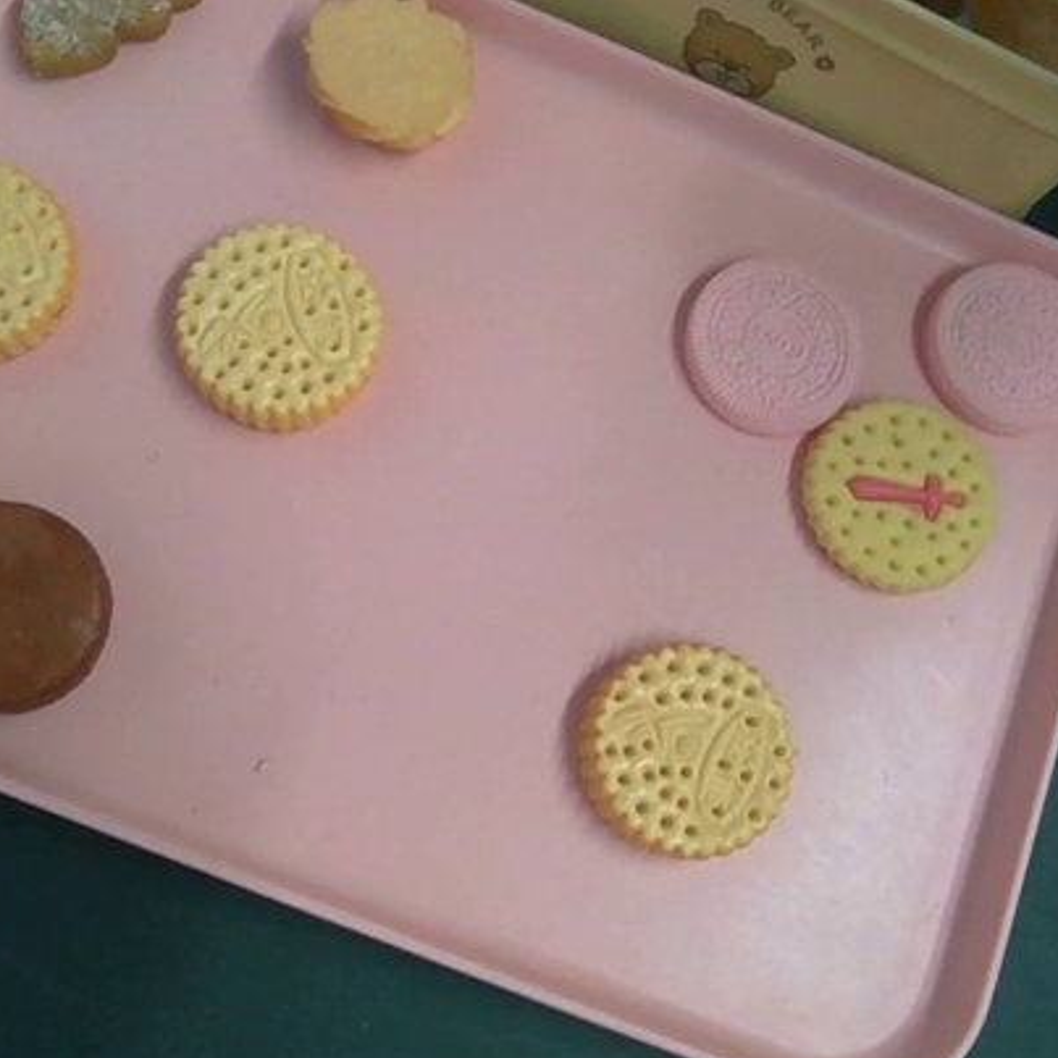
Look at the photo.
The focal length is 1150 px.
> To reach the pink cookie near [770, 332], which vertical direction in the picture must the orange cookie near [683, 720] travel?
up
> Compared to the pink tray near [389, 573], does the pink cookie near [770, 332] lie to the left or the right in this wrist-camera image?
right
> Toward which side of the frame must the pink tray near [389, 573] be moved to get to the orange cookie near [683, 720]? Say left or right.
right
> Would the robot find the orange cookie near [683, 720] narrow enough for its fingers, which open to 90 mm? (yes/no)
Yes
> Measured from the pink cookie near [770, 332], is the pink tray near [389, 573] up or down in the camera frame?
down
